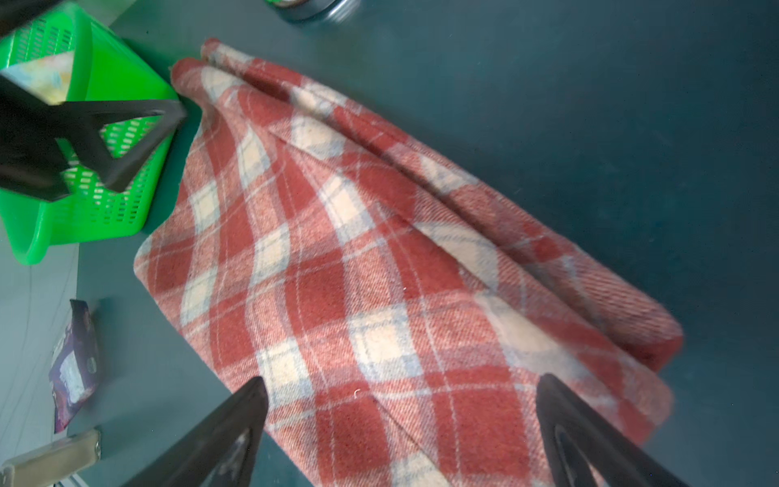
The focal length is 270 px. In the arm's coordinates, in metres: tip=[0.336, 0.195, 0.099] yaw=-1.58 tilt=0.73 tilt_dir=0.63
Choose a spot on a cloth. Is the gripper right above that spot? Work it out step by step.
Cloth: pixel (358, 252)
Spot straight below the gripper: (445, 353)
Offset right in the picture ≈ -0.061 m
Offset up in the picture ≈ 0.052 m
Picture right, in the arm's axes = (cos(yaw), sin(yaw)) = (cos(-1.58), sin(-1.58)) = (-0.009, -1.000)
Picture up, in the arm's axes = (-sin(yaw), cos(yaw)) = (1.000, -0.009)
Move = offset right × picture right + offset up × picture up = -0.061 × (-0.009, -1.000) + 0.052 × (1.000, -0.009) = (0.053, 0.061) m
New position = tip + move = (0.336, 0.195) + (0.053, 0.061) = (0.389, 0.256) m
Distance to move = √(0.053² + 0.061²) = 0.081 m
Lined up (within 0.02 m)? 0.081 ≥ 0.02, so no
